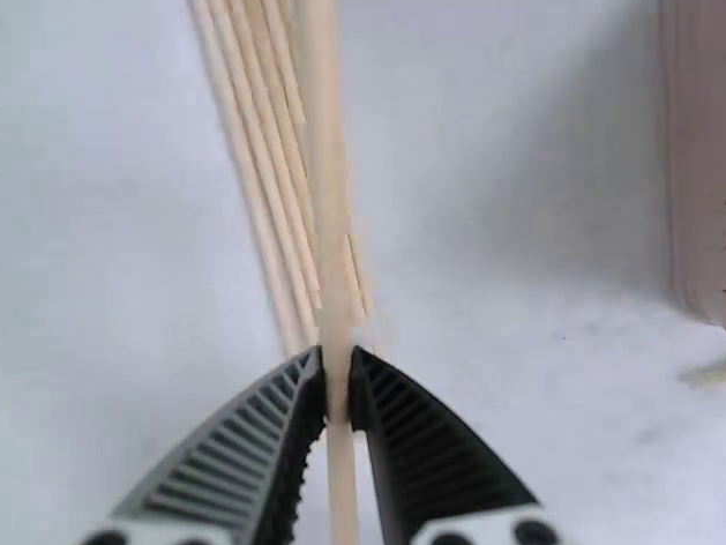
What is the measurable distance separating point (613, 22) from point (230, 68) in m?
0.129

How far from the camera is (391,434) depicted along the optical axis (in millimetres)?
105

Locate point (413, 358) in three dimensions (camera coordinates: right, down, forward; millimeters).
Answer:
(22, 37, 224)

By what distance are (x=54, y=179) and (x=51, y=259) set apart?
0.034m

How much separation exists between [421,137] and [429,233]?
37 mm

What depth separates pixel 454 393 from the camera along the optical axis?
230 mm

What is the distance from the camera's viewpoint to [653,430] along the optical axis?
23.8 cm

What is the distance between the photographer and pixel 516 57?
17.8 centimetres

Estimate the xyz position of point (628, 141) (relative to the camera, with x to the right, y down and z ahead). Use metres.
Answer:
(0.095, -0.047, 0.190)

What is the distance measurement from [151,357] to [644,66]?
221 millimetres

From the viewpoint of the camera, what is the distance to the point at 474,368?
0.226 metres

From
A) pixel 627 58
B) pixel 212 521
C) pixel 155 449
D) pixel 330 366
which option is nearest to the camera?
pixel 212 521

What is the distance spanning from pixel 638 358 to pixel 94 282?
0.747ft

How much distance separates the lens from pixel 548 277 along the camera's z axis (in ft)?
0.691

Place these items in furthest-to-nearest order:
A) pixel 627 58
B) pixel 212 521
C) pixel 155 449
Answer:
1. pixel 155 449
2. pixel 627 58
3. pixel 212 521

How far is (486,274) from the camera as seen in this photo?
0.210 m

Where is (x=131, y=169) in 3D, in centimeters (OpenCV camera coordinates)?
(-8.6, -3.8, 19.4)

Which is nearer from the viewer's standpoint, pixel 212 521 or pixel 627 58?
pixel 212 521

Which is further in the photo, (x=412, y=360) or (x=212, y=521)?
(x=412, y=360)

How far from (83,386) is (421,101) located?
19.1 centimetres

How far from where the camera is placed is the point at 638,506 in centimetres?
25.6

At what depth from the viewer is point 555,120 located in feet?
0.613

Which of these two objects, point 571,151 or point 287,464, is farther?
point 571,151
